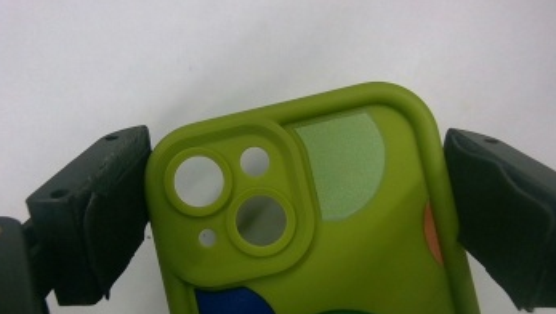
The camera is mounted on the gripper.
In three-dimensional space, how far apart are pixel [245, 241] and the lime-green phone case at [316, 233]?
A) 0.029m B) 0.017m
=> B) 0.017m
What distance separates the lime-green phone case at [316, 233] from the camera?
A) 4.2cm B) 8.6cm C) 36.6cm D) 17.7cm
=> B) 8.6cm
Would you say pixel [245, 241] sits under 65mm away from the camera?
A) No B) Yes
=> A) No
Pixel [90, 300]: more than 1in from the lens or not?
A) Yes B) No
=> A) Yes
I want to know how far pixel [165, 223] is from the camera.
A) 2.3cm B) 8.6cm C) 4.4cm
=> B) 8.6cm
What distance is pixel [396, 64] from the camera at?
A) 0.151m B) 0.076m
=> A) 0.151m
